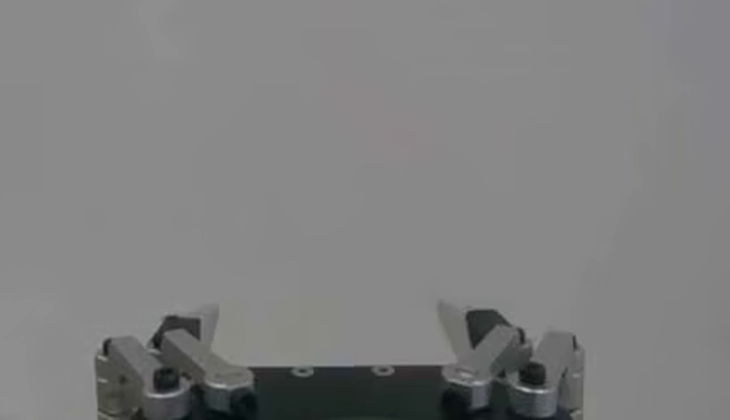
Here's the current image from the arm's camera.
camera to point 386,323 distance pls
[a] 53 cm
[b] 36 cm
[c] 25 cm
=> b
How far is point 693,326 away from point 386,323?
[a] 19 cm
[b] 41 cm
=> a
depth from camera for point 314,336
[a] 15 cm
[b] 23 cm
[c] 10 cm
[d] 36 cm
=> d
